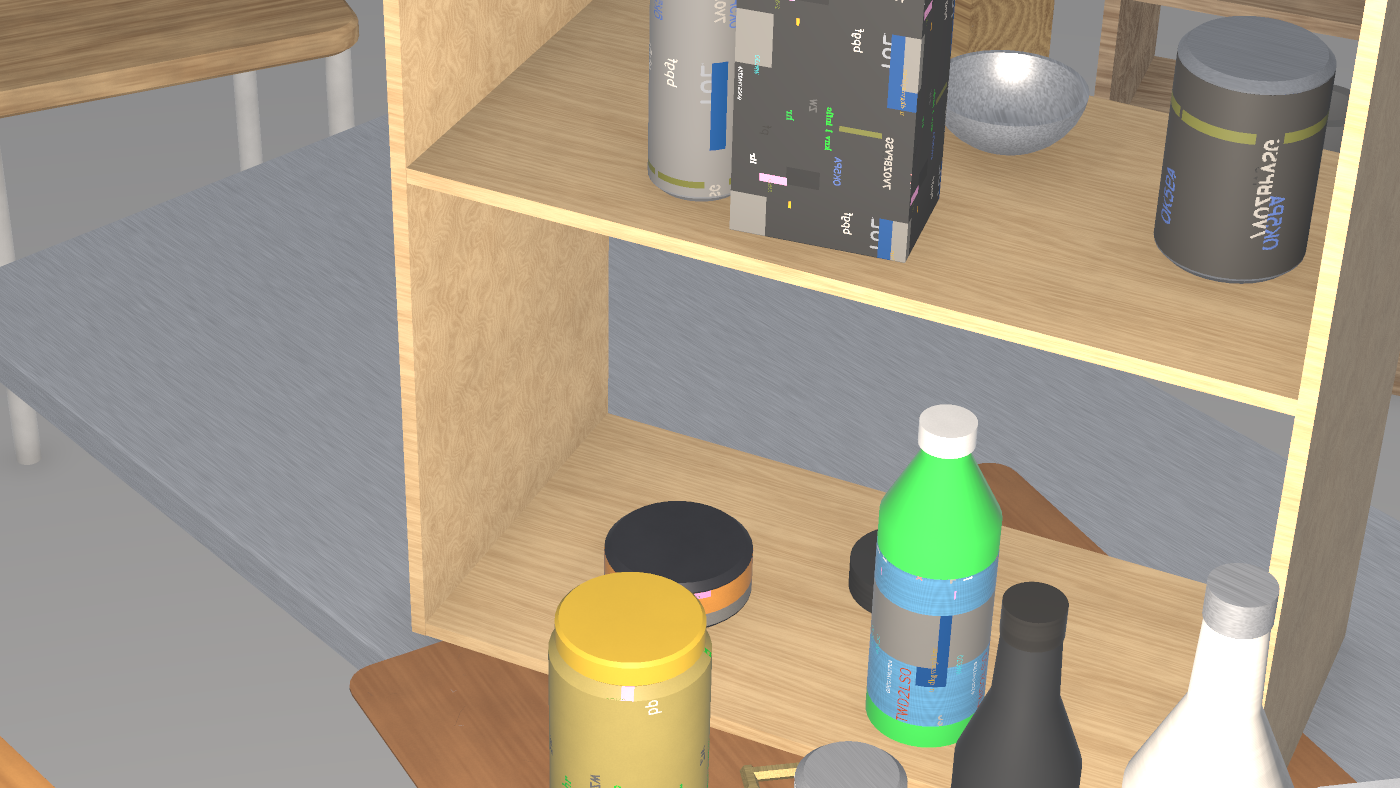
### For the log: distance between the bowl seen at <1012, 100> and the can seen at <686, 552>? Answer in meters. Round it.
0.3 metres

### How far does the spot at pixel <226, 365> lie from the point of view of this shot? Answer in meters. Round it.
1.8 metres

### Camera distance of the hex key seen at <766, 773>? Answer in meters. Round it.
1.5 metres

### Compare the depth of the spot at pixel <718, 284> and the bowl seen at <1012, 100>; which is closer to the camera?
The bowl seen at <1012, 100>

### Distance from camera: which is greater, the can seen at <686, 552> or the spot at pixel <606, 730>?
The can seen at <686, 552>

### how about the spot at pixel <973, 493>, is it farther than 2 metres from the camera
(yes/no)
No

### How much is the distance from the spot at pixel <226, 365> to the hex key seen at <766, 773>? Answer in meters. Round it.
0.5 metres

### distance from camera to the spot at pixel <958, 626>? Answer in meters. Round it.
1.5 metres

